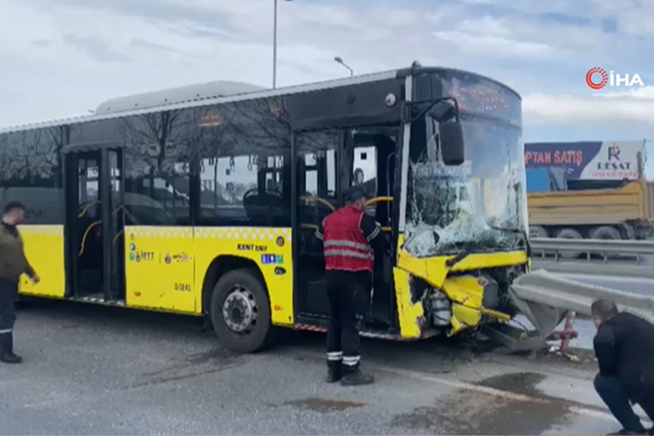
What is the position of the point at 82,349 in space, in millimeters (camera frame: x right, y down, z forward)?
(-2975, 1592, 9164)

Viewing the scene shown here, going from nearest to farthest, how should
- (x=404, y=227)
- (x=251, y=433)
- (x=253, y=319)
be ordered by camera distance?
(x=251, y=433)
(x=404, y=227)
(x=253, y=319)

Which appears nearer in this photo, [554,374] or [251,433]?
[251,433]

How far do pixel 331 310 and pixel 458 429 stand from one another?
6.39ft

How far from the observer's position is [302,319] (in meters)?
8.05

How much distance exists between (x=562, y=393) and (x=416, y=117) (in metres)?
2.83

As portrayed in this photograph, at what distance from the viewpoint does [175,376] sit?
7648 millimetres

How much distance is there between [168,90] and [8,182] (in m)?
3.61

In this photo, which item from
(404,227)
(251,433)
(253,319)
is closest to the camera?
(251,433)

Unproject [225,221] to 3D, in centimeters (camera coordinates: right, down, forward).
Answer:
(-117, 4, 870)

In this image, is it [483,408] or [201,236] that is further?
[201,236]

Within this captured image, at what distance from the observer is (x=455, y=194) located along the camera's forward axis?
7.36 m

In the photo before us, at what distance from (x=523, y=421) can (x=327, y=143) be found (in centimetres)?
340

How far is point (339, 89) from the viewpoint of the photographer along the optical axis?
25.4 ft

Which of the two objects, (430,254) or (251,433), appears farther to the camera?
(430,254)

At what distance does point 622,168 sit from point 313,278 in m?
32.7

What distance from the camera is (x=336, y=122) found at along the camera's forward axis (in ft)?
25.3

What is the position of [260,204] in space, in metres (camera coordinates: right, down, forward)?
(-0.73, -0.15, 8.38)

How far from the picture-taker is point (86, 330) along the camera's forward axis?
34.4 feet

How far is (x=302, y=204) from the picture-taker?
26.2 feet

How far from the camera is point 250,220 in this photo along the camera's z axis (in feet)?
27.7

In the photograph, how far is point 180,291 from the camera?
9.21 m

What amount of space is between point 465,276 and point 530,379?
1150 millimetres
